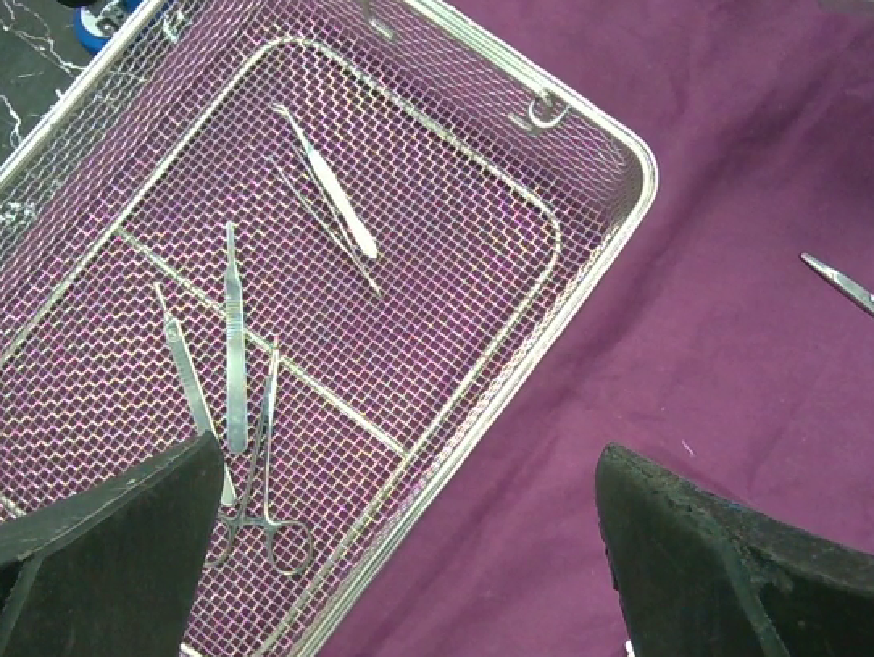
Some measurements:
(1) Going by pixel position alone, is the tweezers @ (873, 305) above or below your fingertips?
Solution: Above.
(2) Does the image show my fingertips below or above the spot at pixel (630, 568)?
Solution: Above.
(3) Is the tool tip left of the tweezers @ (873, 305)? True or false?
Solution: True.
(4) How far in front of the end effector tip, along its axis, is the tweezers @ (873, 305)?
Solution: 6.8 inches.
